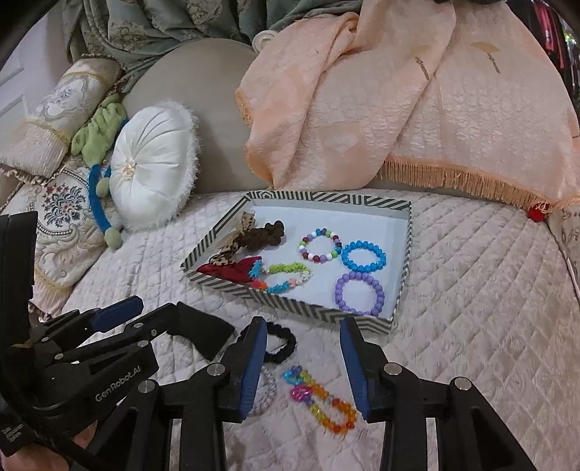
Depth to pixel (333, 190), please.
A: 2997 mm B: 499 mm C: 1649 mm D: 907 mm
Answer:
B
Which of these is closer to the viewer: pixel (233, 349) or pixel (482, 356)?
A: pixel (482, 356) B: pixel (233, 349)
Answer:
B
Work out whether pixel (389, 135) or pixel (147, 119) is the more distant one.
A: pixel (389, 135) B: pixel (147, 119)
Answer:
B
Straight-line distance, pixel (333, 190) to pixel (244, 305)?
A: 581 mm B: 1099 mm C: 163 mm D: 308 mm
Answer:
D
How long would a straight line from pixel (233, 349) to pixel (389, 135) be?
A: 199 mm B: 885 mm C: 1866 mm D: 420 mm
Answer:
D
